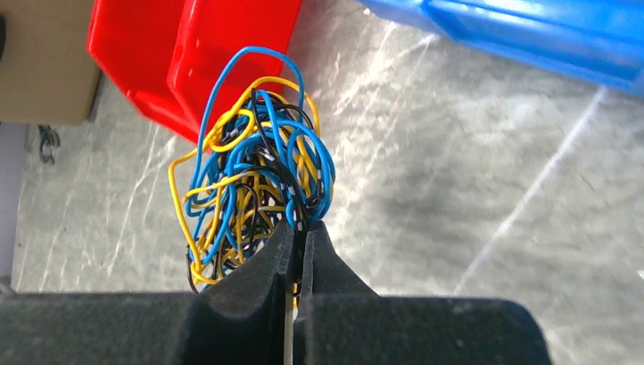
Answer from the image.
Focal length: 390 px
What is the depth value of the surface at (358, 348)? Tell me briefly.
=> I'd say 3.0 cm.
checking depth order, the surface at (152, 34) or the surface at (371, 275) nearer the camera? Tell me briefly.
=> It looks like the surface at (371, 275) is nearer.
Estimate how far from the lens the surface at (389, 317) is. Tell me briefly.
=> That's 3.2 cm.
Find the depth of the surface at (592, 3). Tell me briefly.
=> Its depth is about 11.0 cm.
